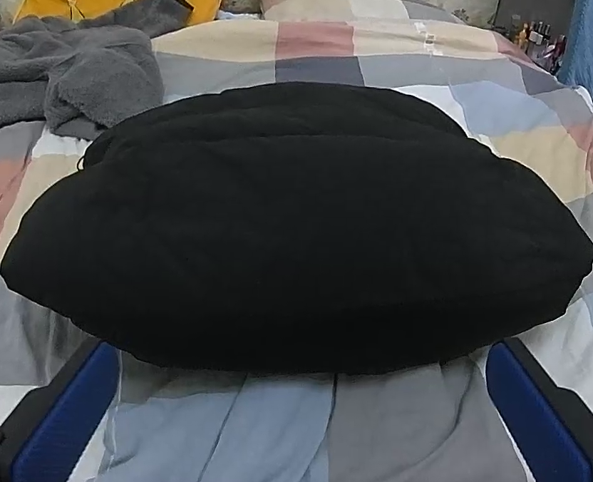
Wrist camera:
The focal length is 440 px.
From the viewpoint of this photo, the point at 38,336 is 14.5 inches away.
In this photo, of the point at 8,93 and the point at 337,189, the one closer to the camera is the point at 337,189.
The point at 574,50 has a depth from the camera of 40.3 inches.
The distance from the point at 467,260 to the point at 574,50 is 44.5 inches.
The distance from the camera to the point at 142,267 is 11.3 inches.
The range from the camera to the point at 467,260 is 13.3 inches.
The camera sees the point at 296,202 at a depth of 12.8 inches.
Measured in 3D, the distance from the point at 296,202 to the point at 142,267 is 4.8 inches.
